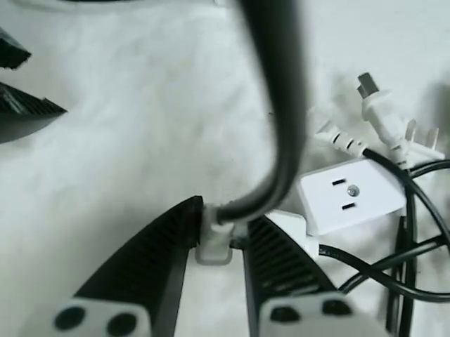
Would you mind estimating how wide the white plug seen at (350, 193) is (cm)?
2.9 cm
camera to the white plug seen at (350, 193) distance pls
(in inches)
6.0 in
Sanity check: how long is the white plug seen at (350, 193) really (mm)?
47 mm
